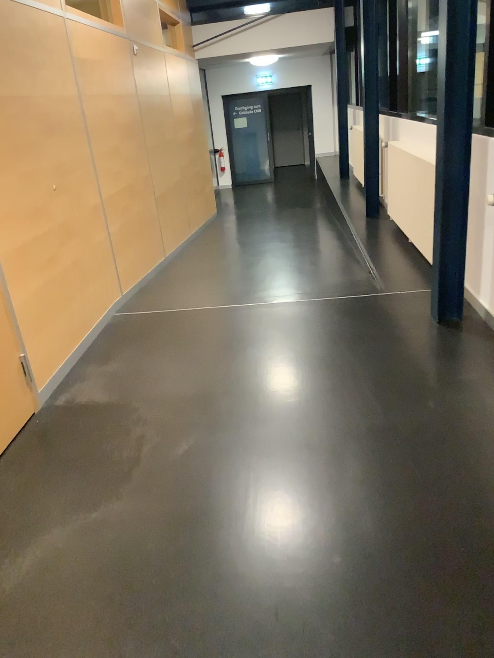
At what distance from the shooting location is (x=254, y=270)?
494cm

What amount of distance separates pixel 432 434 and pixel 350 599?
93cm

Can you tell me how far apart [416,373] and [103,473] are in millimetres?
1622

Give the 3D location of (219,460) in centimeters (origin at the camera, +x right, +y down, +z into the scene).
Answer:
(-12, 59, 234)

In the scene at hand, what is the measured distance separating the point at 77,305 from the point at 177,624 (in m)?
2.33

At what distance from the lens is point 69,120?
3.60 meters

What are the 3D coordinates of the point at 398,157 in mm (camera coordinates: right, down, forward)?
(1384, -1494, 4949)

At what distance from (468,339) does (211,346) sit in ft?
4.98

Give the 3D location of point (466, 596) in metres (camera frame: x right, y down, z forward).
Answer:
(0.64, 0.80, 1.59)

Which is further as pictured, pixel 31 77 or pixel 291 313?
pixel 291 313

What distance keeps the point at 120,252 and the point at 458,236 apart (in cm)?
258

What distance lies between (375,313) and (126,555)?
7.69ft

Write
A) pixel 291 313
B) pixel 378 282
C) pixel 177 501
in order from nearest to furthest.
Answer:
pixel 177 501
pixel 291 313
pixel 378 282

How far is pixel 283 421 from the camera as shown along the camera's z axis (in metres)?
2.57

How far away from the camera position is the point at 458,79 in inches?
115

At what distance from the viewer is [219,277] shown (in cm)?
482

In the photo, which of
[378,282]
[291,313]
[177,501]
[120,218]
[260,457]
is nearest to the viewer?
[177,501]

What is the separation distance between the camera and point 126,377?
3.15 m

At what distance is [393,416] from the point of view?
8.18 ft

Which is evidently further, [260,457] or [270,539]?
[260,457]

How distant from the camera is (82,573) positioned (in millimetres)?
1821

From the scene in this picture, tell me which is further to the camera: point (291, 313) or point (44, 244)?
point (291, 313)

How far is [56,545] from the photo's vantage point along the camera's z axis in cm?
196
